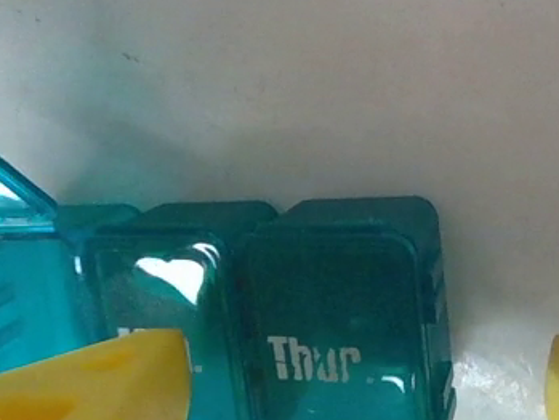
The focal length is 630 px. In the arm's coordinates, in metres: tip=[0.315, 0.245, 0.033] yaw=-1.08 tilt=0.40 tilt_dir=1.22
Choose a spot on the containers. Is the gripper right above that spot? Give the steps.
Containers: at (330, 353)
Spot straight below the gripper: (370, 357)
Gap right in the image ≈ -0.006 m
Gap up in the image ≈ -0.001 m
Image right, in the arm's axes = (cos(yaw), sin(yaw)) = (cos(-1.08), sin(-1.08)) = (0.471, -0.882)
Image up, in the arm's axes = (-sin(yaw), cos(yaw)) = (0.882, 0.471)
Move = gap right × image right + gap up × image up = -0.006 × (0.471, -0.882) + (-0.001) × (0.882, 0.471) = (-0.004, 0.005) m
New position = tip + move = (0.315, 0.245) + (-0.004, 0.005) = (0.311, 0.250) m
Length of the move = √((-0.004)² + 0.005²) = 0.006 m
Lined up (within 0.02 m)? 0.006 < 0.02, so yes
